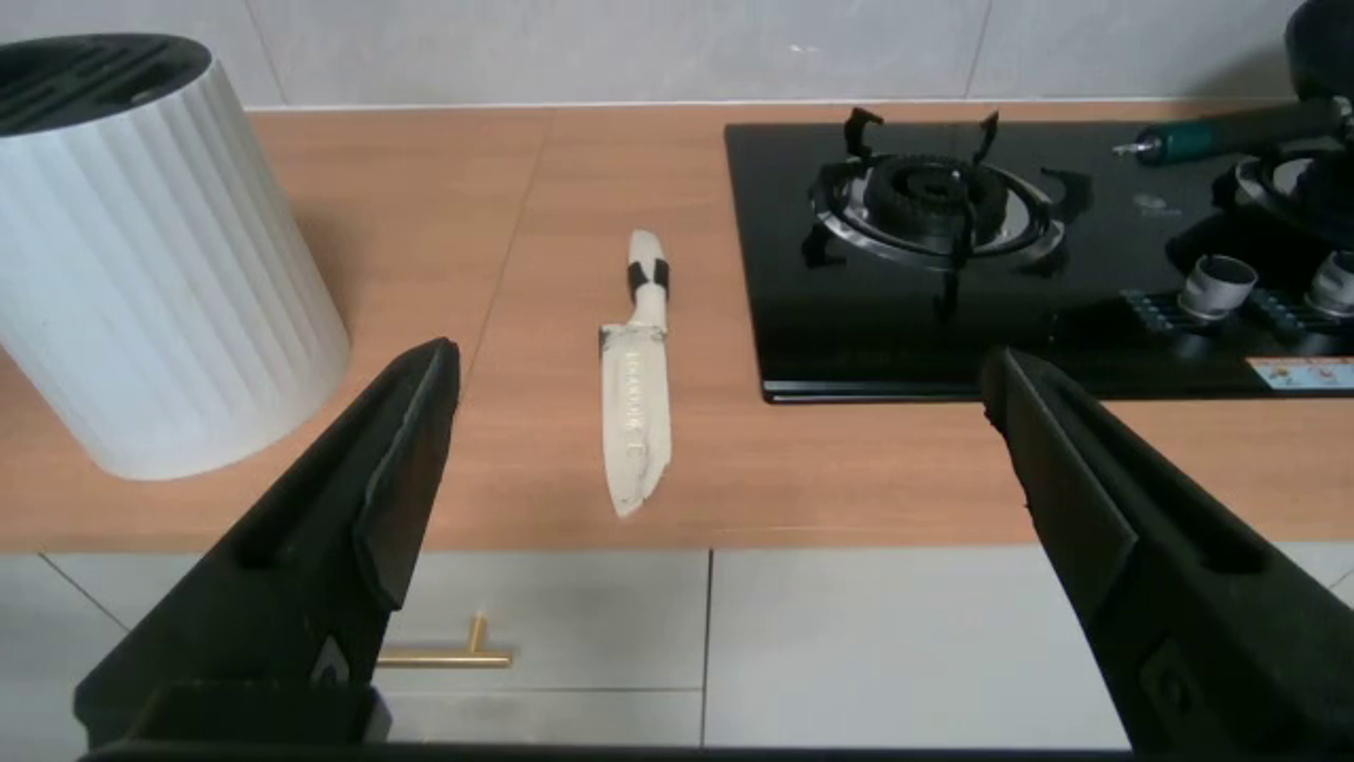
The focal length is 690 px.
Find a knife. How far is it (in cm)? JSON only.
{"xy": [637, 382], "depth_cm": 43.7}
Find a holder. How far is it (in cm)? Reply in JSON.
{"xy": [147, 252], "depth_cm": 32.5}
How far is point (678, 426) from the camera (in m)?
0.430
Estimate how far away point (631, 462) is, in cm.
40.0
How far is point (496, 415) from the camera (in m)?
0.432
